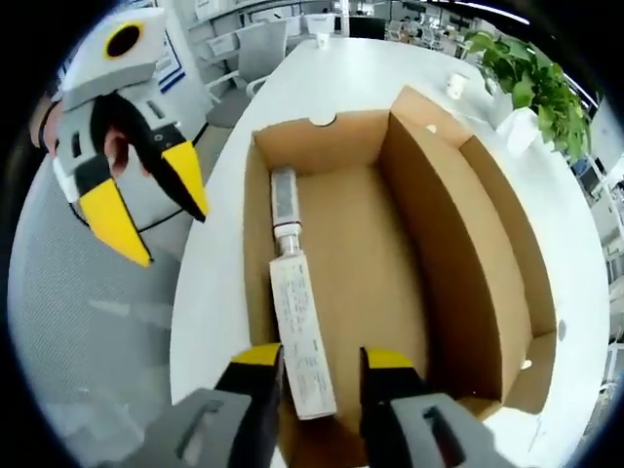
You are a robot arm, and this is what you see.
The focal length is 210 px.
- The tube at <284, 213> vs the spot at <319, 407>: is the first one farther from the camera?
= yes
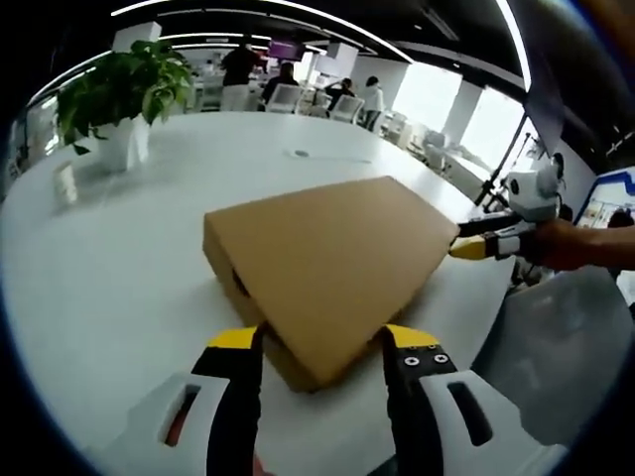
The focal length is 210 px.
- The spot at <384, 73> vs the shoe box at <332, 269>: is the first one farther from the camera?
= yes
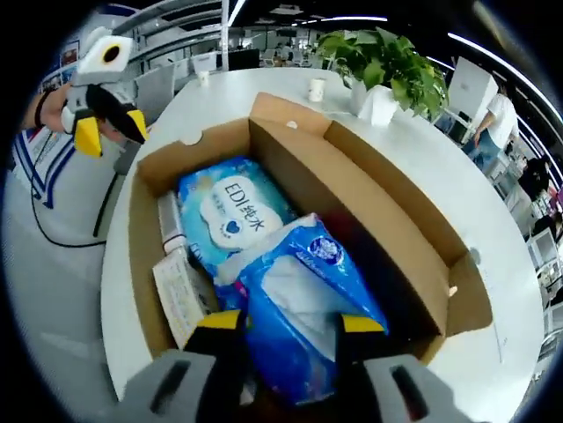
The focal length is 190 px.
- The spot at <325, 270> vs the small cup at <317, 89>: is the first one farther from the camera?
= no
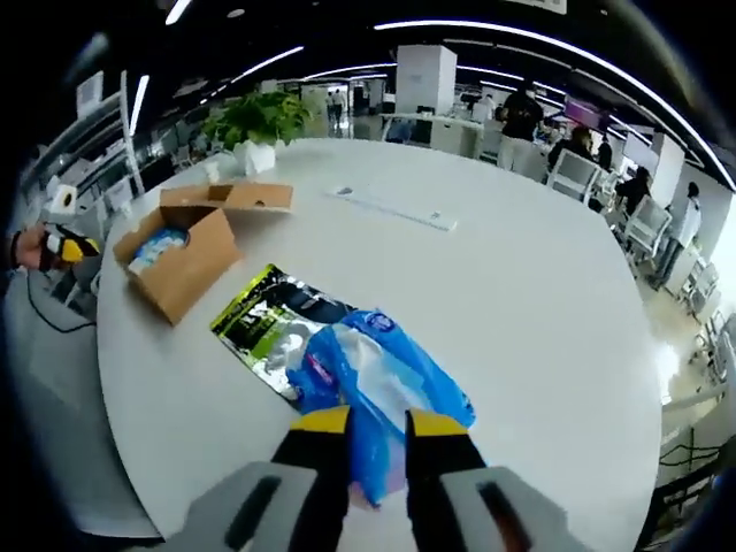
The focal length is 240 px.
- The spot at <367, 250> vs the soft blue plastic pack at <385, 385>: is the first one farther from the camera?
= yes
